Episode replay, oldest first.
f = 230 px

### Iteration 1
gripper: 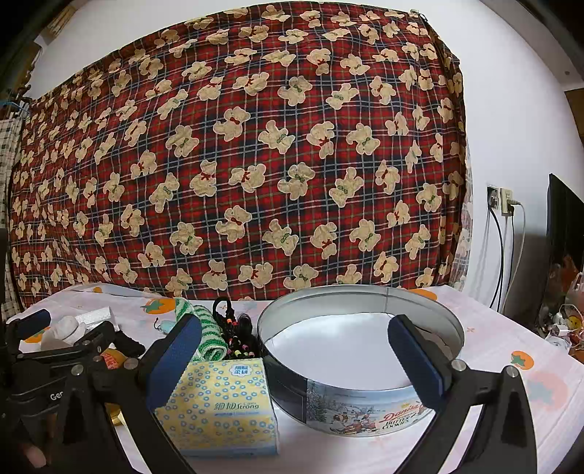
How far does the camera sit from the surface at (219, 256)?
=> 44.7 cm.

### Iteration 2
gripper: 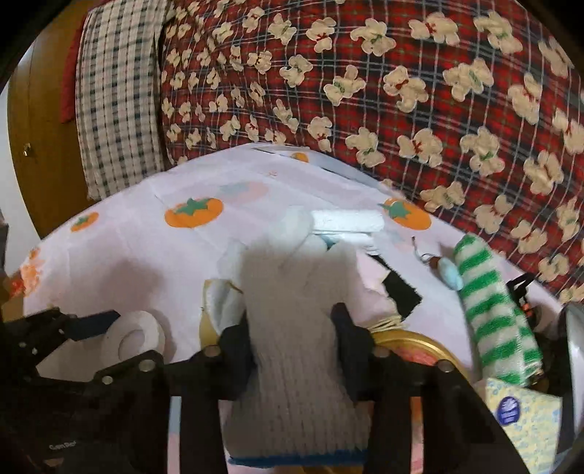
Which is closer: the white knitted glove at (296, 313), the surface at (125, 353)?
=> The white knitted glove at (296, 313).
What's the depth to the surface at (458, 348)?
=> 15.8 cm.
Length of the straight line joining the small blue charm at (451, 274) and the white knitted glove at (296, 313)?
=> 20.4 cm.
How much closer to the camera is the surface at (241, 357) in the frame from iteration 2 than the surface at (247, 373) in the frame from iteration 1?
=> 10.1 cm.

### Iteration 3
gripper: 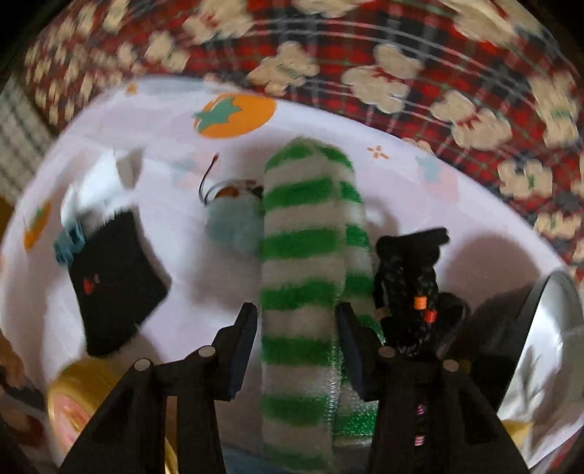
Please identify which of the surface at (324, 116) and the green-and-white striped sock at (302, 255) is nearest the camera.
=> The green-and-white striped sock at (302, 255).
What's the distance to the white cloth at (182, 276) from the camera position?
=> 14.0 cm.

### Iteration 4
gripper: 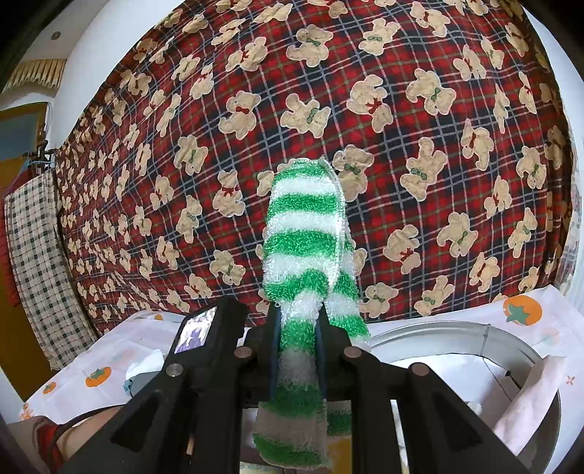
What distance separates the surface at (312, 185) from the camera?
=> 14.0 cm.
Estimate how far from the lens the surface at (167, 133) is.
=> 31.9 cm.

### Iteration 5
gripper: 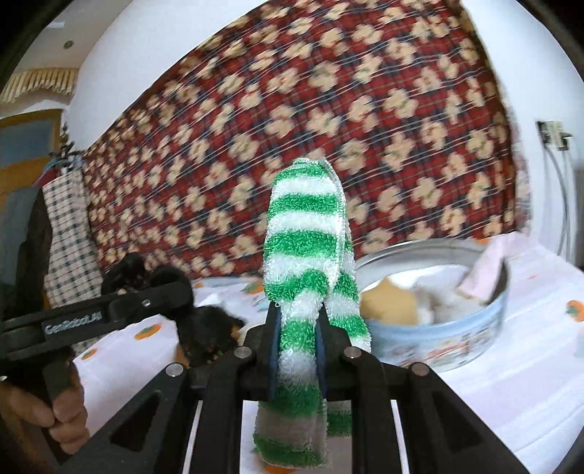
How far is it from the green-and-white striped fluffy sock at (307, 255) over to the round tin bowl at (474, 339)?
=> 19.9 cm.
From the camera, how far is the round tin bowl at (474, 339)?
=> 15.8 cm.

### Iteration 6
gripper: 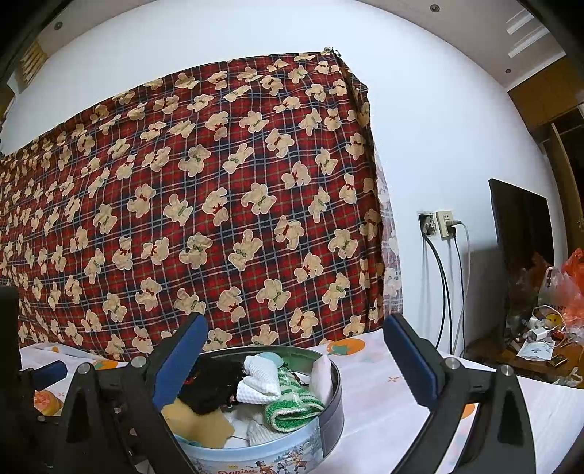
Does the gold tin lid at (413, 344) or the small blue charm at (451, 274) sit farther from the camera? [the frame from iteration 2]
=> The small blue charm.
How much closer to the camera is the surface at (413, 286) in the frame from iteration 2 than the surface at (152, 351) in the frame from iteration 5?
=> 15.0 cm.
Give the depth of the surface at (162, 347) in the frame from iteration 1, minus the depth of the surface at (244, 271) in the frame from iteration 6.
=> -39.0 cm.
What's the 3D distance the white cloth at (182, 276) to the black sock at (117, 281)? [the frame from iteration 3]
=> 5.2 cm.
